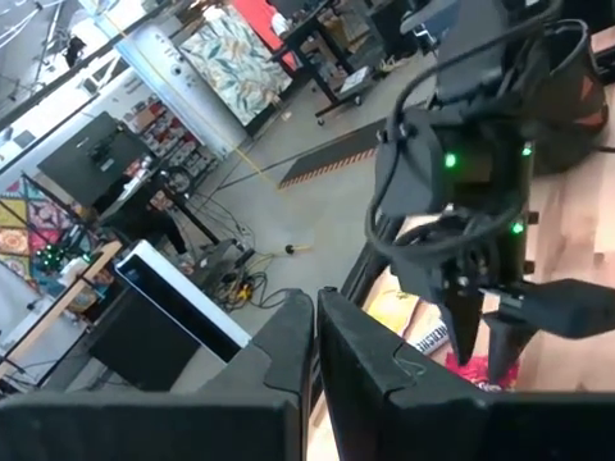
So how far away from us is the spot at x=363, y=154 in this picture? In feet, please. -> 10.7 feet.
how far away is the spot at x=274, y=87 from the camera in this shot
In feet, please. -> 19.9 feet.
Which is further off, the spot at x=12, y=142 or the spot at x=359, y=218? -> The spot at x=12, y=142.
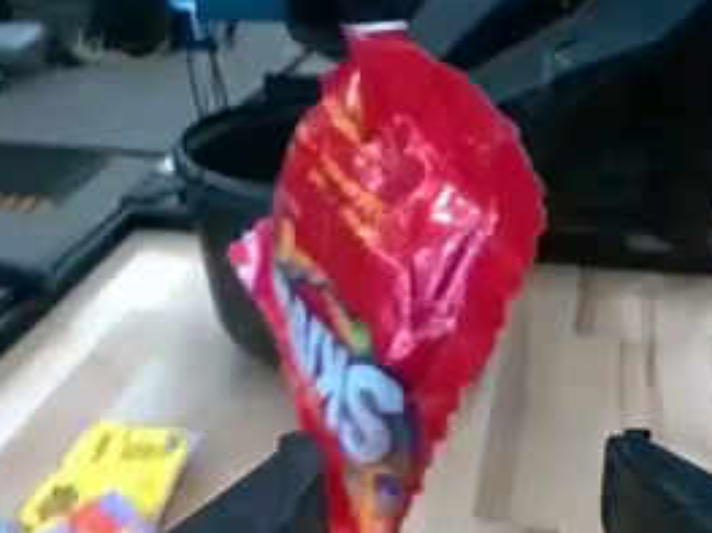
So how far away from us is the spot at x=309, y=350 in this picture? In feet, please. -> 0.4 feet.
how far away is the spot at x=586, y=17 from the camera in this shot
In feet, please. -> 0.5 feet.
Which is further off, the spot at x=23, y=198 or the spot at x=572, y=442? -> The spot at x=23, y=198.
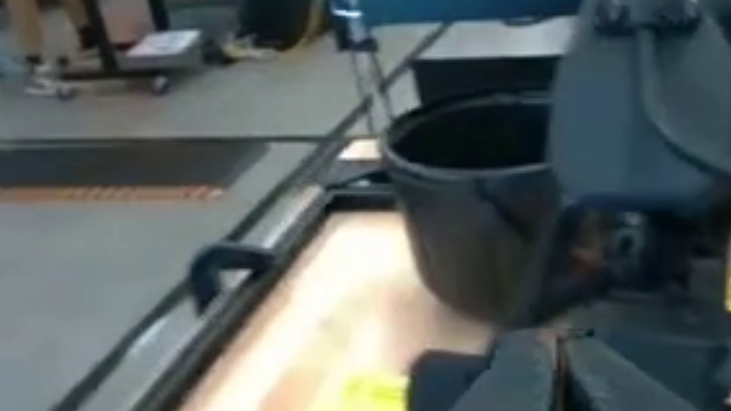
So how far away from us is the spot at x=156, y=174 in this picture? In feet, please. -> 11.1 feet.
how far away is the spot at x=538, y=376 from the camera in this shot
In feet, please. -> 0.3 feet.
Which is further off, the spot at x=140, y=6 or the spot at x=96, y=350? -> The spot at x=140, y=6.
